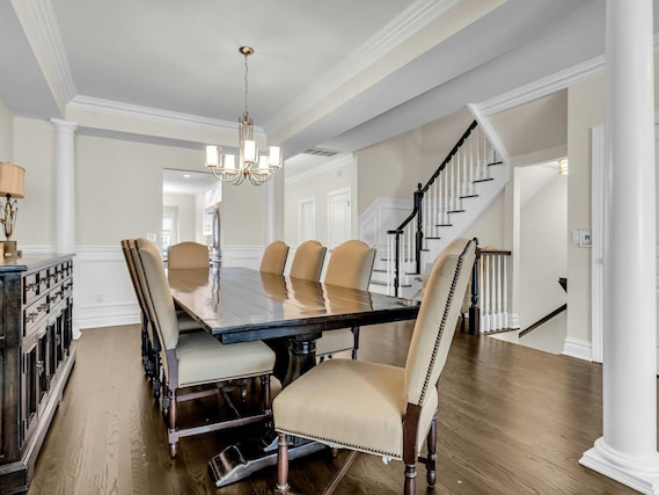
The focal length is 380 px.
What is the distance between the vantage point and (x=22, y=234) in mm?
4014

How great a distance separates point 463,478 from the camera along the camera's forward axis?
1.62 metres

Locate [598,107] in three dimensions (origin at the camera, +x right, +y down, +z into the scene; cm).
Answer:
(228, -119, 325)

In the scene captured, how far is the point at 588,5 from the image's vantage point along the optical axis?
2372 millimetres

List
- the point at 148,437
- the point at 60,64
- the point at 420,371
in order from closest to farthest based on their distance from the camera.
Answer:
the point at 420,371
the point at 148,437
the point at 60,64

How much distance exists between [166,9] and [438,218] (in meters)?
4.26

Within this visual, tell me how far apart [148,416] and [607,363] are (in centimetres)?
238

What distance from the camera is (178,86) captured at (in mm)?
3895

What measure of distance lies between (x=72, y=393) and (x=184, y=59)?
282 centimetres

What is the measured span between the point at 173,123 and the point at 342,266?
340 centimetres

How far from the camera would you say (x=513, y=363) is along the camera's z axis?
126 inches

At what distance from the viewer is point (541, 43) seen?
118 inches

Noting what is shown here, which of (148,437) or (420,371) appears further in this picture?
(148,437)

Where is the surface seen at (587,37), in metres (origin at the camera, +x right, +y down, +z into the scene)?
(1.93, -1.57, 2.85)

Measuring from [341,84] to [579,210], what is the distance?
248 centimetres

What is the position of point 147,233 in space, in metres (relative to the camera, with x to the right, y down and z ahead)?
(-2.36, -0.18, 4.88)

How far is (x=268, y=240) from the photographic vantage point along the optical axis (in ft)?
18.3

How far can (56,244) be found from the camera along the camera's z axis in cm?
409

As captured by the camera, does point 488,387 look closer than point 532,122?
Yes

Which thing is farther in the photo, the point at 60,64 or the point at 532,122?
the point at 532,122

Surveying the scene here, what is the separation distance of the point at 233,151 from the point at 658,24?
4.50m

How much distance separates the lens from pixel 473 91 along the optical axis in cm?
396

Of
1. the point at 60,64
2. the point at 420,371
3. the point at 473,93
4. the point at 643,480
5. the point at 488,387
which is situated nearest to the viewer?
the point at 420,371
